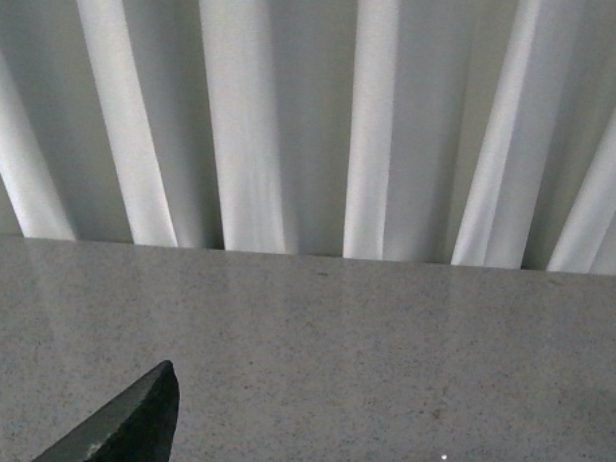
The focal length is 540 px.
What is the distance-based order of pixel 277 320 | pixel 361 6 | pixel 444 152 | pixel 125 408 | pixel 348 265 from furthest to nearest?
pixel 348 265 → pixel 444 152 → pixel 277 320 → pixel 361 6 → pixel 125 408

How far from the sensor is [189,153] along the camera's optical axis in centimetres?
65.1

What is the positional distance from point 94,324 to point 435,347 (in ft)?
1.151

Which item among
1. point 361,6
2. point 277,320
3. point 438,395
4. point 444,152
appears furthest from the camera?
point 444,152

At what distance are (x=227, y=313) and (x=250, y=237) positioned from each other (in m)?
0.134

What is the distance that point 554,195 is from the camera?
2.027ft

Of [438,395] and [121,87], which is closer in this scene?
[438,395]

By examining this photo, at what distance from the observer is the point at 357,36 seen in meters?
0.545

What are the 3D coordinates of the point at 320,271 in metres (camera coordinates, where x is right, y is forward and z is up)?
(0.015, 0.650, -0.050)

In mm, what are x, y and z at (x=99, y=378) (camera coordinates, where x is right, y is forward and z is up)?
(-189, 491, -134)

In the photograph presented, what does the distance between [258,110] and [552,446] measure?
427mm

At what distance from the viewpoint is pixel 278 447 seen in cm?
41.3

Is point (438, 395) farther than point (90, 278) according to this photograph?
No

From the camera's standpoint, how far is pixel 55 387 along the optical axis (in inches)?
18.98

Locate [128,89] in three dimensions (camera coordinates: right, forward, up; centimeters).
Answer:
(-18.9, 58.9, 14.9)

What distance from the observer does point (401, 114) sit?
22.44 inches

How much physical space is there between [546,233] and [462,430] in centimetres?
31.9

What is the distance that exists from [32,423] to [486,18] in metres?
0.555

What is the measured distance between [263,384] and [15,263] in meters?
0.393

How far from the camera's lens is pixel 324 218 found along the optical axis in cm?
68.5

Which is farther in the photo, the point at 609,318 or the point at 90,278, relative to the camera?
the point at 90,278

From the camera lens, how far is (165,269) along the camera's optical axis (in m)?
0.663

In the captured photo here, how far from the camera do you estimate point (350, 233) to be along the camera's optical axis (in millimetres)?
662
